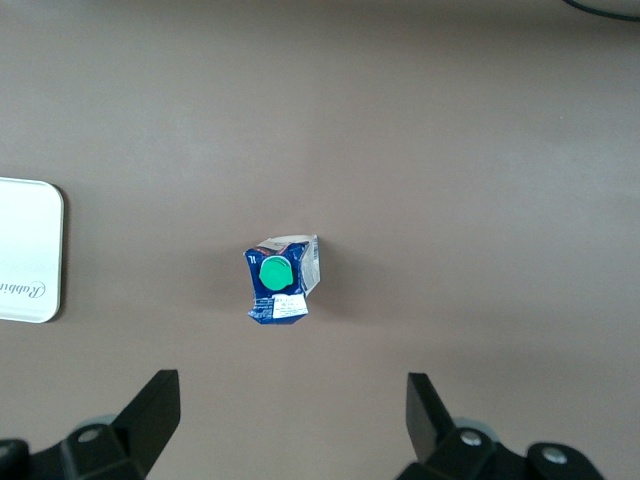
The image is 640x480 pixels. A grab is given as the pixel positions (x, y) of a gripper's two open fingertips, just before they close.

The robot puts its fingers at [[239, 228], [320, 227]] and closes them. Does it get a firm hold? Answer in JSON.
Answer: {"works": false, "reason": "misses"}

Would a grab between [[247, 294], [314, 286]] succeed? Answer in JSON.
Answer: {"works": true}

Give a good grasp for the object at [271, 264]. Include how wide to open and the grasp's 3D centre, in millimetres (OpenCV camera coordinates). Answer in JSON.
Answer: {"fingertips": [[248, 288], [314, 279]], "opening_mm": 72, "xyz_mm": [-44, 45, 411]}

